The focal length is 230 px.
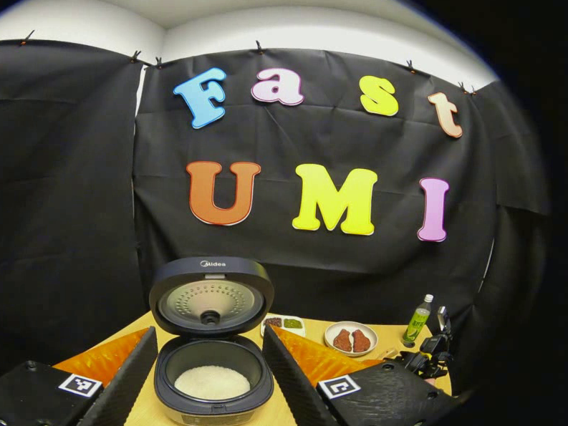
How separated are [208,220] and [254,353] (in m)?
0.68

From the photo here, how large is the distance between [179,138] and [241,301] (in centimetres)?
88.2

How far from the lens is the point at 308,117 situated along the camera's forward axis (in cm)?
87.0

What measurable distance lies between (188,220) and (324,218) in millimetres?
582

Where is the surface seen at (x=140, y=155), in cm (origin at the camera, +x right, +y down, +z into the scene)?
(-66.9, -33.8, 91.2)

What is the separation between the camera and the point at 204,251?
93.0 cm

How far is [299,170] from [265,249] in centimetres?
38.0

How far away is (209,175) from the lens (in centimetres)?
93.0

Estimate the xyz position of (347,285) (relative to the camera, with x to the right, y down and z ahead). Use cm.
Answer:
(27.3, 32.0, 87.1)

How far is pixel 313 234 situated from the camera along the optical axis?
0.90 metres

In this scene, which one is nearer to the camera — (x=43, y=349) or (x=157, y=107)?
(x=43, y=349)

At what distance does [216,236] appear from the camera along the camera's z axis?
927 millimetres

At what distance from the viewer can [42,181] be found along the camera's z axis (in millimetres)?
465

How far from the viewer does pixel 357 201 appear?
34.65 inches

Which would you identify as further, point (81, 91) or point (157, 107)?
point (157, 107)

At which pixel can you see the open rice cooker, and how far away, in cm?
(211, 352), 39.5 cm

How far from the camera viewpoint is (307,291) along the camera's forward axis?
0.88 m

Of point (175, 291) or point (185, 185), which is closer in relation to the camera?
point (175, 291)
